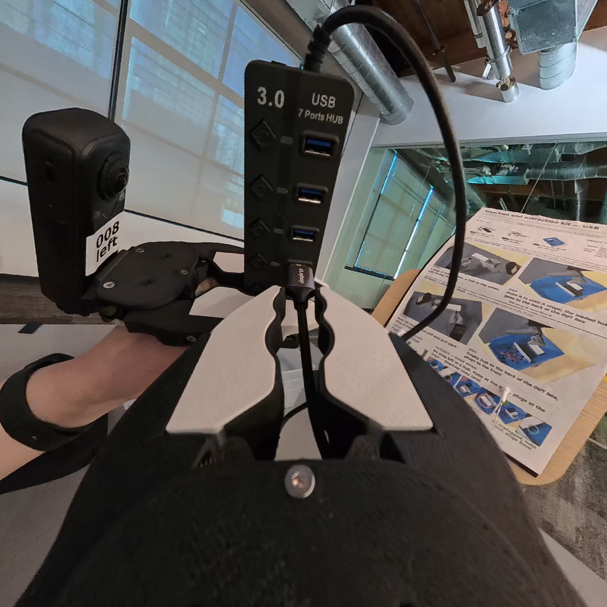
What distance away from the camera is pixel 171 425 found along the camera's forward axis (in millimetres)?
64

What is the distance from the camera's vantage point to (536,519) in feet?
4.626

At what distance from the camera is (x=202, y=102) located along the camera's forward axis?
2.393 m

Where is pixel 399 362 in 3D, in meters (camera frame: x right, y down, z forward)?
(0.031, 0.019, 0.083)

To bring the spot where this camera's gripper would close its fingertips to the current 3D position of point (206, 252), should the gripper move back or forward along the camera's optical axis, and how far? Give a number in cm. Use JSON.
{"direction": "forward", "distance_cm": 5.2}

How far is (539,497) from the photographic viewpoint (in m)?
1.595

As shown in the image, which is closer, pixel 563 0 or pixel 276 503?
pixel 276 503

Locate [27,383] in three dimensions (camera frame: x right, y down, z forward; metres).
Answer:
(-0.186, 0.054, 0.172)

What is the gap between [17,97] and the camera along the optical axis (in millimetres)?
1737

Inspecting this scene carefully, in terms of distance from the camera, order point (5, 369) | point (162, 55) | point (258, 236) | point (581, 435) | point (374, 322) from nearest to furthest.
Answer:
point (374, 322) → point (258, 236) → point (581, 435) → point (5, 369) → point (162, 55)

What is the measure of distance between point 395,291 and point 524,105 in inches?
114.33

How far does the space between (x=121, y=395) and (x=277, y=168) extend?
0.182m

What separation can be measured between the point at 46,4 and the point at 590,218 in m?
7.194

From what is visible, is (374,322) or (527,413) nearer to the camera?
(374,322)

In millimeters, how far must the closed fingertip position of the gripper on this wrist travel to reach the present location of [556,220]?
604

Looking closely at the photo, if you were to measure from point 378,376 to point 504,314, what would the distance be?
447 millimetres

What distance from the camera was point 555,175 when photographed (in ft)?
10.689

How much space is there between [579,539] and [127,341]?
2.371 meters

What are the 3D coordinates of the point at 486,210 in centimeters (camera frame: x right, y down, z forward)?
(40.3, -20.5, 56.0)

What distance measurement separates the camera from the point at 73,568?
43 millimetres

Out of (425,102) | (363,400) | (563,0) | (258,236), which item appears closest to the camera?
(363,400)

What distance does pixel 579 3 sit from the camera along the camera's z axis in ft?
4.878

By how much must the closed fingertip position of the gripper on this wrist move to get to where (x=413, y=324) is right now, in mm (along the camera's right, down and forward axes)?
(212, 47, 341)

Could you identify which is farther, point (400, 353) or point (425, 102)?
point (425, 102)

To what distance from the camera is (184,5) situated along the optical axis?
6.762 feet

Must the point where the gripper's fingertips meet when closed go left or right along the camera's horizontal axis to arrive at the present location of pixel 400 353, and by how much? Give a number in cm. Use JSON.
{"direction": "right", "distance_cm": 3.4}

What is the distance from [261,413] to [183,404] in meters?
0.021
